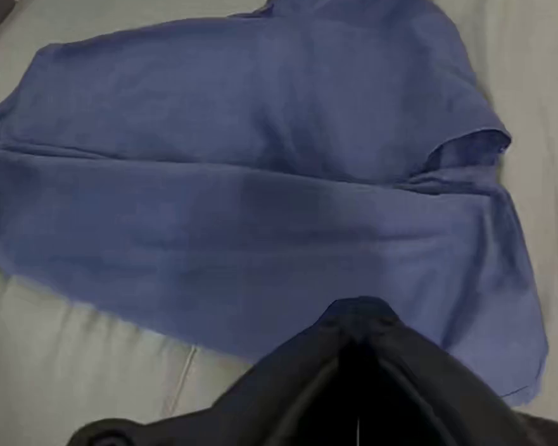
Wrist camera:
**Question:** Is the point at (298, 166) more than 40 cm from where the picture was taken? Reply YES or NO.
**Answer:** NO

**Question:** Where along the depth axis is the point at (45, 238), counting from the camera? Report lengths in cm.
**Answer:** 27.1 cm

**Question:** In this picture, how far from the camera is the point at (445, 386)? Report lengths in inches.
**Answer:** 2.5 in

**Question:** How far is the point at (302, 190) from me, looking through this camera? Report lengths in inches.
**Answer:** 9.0 in

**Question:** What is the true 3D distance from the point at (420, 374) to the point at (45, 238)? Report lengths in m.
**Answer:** 0.304 m

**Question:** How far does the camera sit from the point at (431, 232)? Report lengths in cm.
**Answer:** 19.5 cm

